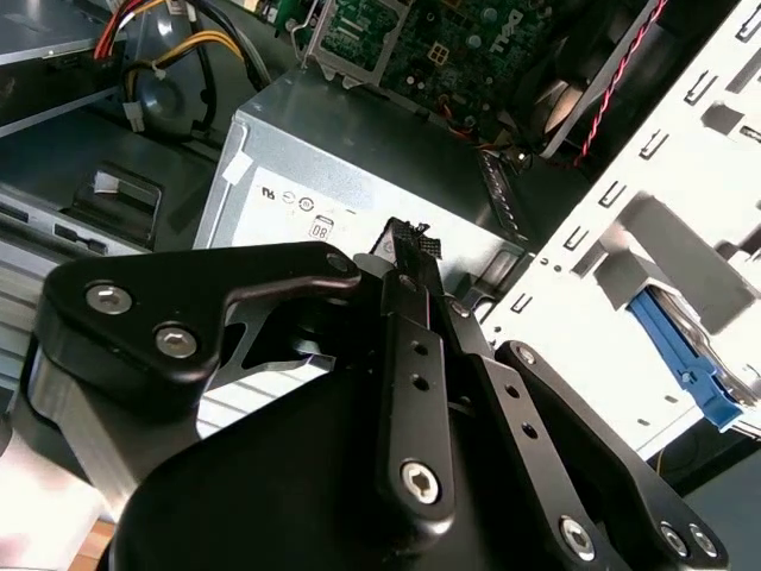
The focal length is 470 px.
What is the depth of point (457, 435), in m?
0.086
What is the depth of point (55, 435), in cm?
7.8
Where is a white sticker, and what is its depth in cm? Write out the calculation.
Pixel: (241, 161)
Edges: (227, 181), (247, 154)
Size in the image = √((247 − 227)² + (181 − 154)²) = 34 px
True size ≈ 1.5 cm
Depth = focal length × true size / size in the image = 470 × 1.5 / 34 = 20.7 cm
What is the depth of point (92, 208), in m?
0.214
